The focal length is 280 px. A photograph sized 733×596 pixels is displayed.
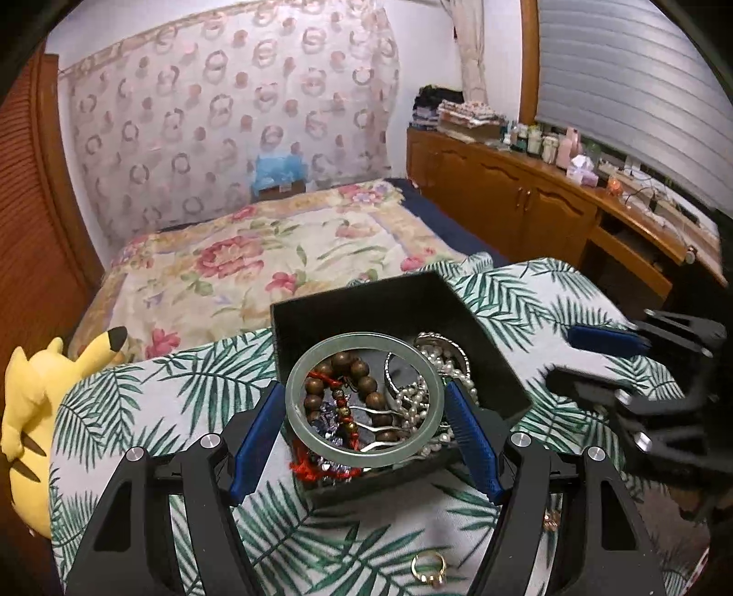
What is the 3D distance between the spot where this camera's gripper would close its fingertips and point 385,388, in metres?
0.07

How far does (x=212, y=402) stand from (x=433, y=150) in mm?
1946

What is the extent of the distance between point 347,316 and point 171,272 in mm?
950

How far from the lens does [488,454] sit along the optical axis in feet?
0.23

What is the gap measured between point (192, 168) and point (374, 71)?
1.38 m

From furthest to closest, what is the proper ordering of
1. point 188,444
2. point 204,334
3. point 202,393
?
1. point 204,334
2. point 202,393
3. point 188,444

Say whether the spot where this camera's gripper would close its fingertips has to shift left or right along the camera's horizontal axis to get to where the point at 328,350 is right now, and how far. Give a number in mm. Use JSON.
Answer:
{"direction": "left", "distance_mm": 19}

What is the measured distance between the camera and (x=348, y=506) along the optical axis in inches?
5.60

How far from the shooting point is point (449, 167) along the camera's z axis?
1.58 meters

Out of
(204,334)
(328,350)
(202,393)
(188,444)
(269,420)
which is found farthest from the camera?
(204,334)

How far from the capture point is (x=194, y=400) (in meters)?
0.19

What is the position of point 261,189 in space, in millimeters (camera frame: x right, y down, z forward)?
(-680, -798, 1616)

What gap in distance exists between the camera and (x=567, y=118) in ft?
3.37

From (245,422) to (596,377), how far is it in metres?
0.16

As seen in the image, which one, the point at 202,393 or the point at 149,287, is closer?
the point at 202,393

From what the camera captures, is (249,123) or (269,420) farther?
(249,123)

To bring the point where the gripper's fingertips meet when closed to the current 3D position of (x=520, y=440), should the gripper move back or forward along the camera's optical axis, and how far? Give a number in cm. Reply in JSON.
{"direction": "back", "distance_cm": 5.9}

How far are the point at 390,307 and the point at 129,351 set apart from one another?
0.73m

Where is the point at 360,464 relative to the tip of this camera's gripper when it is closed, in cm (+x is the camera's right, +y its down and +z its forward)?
(-0.2, 2.7, -2.7)

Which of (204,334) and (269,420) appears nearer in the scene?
(269,420)

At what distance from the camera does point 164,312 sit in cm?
67.3

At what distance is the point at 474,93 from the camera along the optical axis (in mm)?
1394

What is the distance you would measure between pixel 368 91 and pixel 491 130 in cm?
87.0

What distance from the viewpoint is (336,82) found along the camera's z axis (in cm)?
139.8

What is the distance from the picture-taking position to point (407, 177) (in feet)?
6.73

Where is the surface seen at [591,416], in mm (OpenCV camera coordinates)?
(191, 88, 169)

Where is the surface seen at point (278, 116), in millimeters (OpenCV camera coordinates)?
(-571, -1280, 1453)
